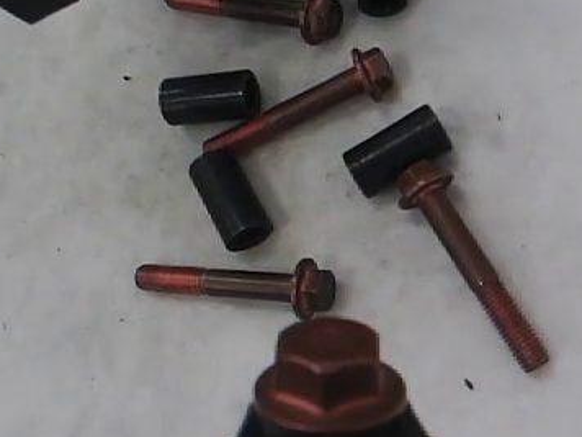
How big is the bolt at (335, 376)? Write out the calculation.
Real span ≈ 1.8 cm
Endpoints: (262, 376), (399, 376)
Apparent span = 399 − 262 = 137 px
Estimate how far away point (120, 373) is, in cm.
28.9
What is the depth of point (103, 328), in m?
0.29
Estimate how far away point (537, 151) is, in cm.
26.7
